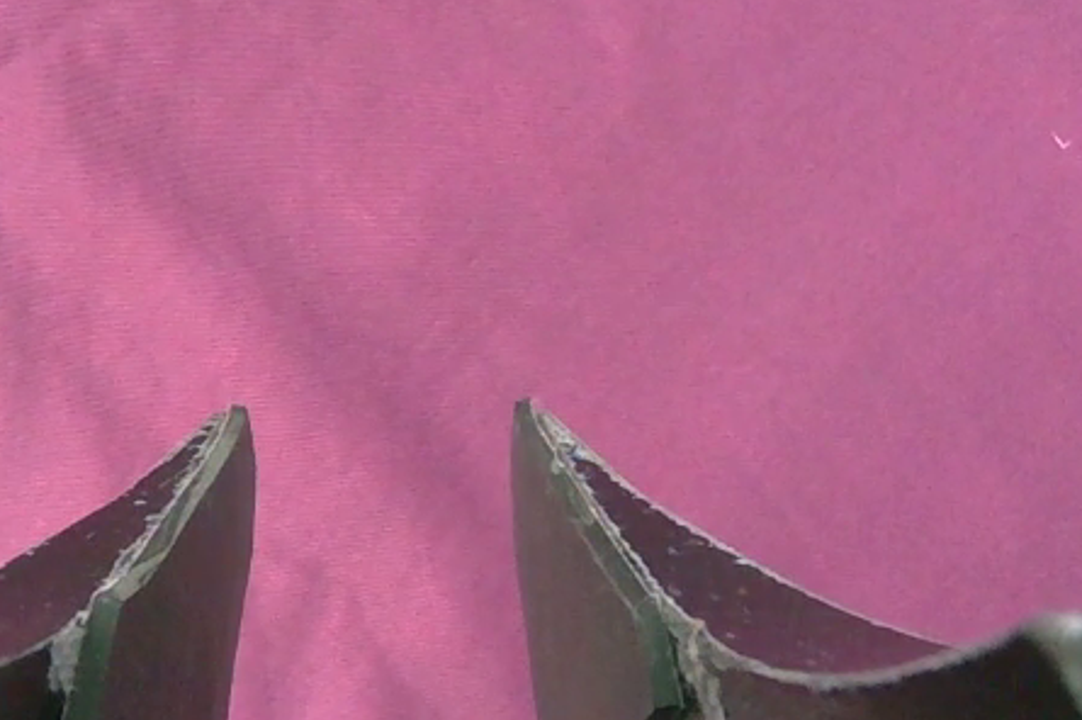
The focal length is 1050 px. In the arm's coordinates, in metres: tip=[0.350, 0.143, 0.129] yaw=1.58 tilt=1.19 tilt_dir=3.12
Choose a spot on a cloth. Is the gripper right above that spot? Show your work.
Cloth: at (565, 66)
Where the gripper would land: (348, 520)
Error right in the picture ≈ 0.060 m
Error up in the picture ≈ 0.126 m
Picture right, in the arm's axes = (cos(yaw), sin(yaw)) = (cos(1.58), sin(1.58)) = (-0.009, 1.000)
Picture up, in the arm's axes = (-sin(yaw), cos(yaw)) = (-1.000, -0.009)
Move = error right × picture right + error up × picture up = 0.060 × (-0.009, 1.000) + 0.126 × (-1.000, -0.009) = (-0.127, 0.059) m
Goal = tip + move = (0.350, 0.143) + (-0.127, 0.059) = (0.223, 0.202) m
Length of the move = √((-0.127)² + 0.059²) = 0.140 m
Lined up (within 0.02 m)? 0.140 ≥ 0.02, so no
